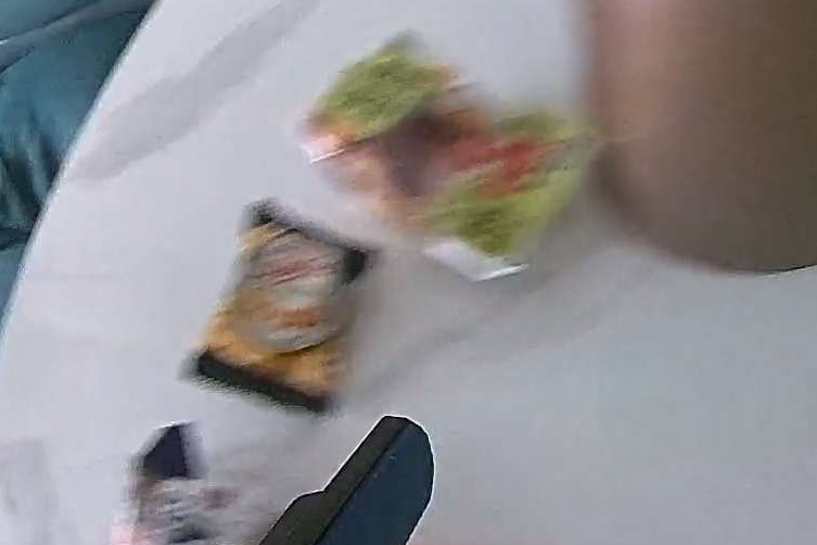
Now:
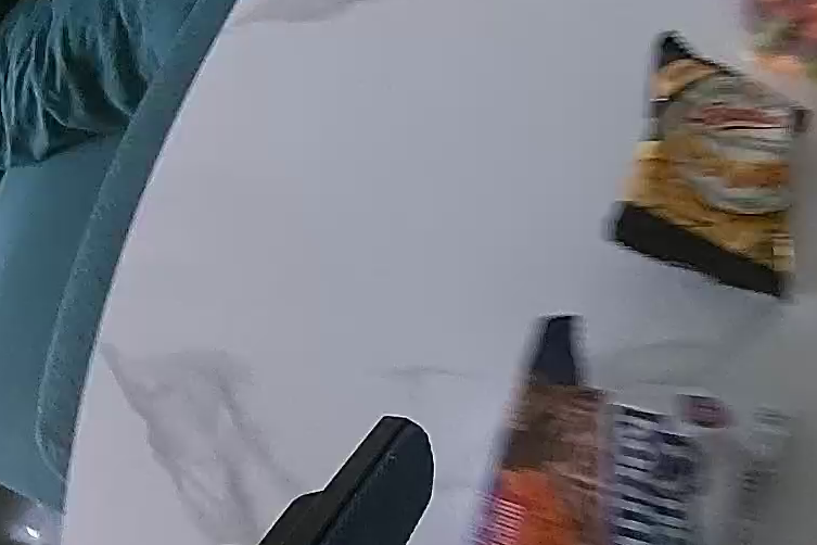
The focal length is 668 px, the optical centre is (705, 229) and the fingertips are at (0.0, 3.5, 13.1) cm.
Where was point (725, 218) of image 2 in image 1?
[271, 356]
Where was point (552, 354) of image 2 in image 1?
[161, 455]
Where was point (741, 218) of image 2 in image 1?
[285, 355]
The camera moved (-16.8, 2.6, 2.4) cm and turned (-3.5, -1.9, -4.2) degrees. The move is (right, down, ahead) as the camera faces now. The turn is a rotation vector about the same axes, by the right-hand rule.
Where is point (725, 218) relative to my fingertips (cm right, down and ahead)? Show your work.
Same point in image 1: (271, 356)
Lens distortion: too large to triangulate
Estimated depth: about 19.7 cm
Right of the camera = (x - centre x) * depth / focal length = (725 - 705) * 19.7 / 668 = 0.6 cm
Down from the camera = (y - centre y) * depth / focal length = (218 - 229) * 19.7 / 668 = -0.3 cm
From the fingertips = (right, down, depth) - fingertips = (0.6, -0.3, 19.7) - (0.0, 3.5, 13.1) = (0.6, -3.8, 6.6) cm
Between the fingers? no
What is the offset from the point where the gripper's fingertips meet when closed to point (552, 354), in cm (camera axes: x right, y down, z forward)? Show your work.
Same point in image 1: (161, 455)
Lens distortion: too large to triangulate
Estimated depth: about 16.7 cm
Right of the camera = (x - centre x) * depth / focal length = (552 - 705) * 16.7 / 668 = -3.8 cm
Down from the camera = (y - centre y) * depth / focal length = (354 - 229) * 16.7 / 668 = 3.1 cm
From the fingertips = (right, down, depth) - fingertips = (-3.8, 3.1, 16.7) - (0.0, 3.5, 13.1) = (-3.8, -0.4, 3.6) cm
Between the fingers? no
